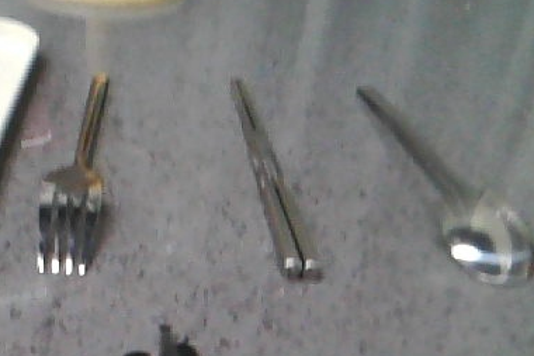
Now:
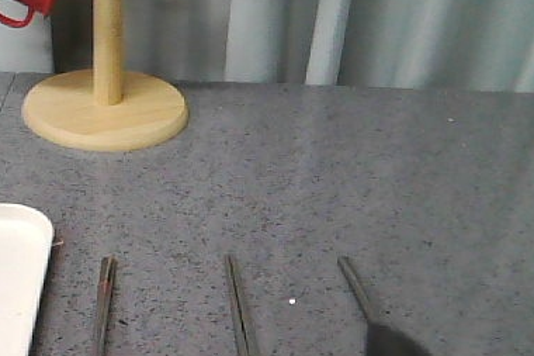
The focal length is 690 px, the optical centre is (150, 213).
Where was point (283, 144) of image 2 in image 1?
[292, 10]
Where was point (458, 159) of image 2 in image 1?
[480, 31]
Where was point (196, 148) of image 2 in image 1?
[197, 8]
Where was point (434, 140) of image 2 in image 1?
[453, 17]
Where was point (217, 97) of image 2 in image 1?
out of view
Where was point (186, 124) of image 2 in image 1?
out of view
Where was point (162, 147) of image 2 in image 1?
[161, 5]
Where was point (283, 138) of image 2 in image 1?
[291, 7]
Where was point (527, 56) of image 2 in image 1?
out of view
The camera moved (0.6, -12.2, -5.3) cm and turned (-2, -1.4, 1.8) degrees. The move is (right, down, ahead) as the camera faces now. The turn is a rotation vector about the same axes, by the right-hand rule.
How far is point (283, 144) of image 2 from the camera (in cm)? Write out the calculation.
In image 1: (292, 10)
Lens distortion: small
Without the rotation = (292, 10) rotated by (2, 1.4, -1.8) degrees = (304, -22)
Shift in y = -22 - 144 = -166 px
Pixels from centre = -22 - 213 = -235 px
Depth = (focal length × move down - pixels from centre × move ahead) / shift = (690 × (-12.2) - (-235) × (-5.3)) / (-166) = (-8418 - 1245.5) / (-166) = -9663.5 / (-166) = 58.2 cm
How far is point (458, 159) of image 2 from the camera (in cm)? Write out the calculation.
In image 1: (480, 31)
Lens distortion: small
Without the rotation = (480, 31) rotated by (2, 1.4, -1.8) degrees = (498, -8)
Shift in y = -8 - 159 = -167 px
Pixels from centre = -8 - 213 = -221 px
Depth = (focal length × move down - pixels from centre × move ahead) / shift = (690 × (-12.2) - (-221) × (-5.3)) / (-167) = (-8418 - 1171.3) / (-167) = -9589.3 / (-167) = 57.4 cm
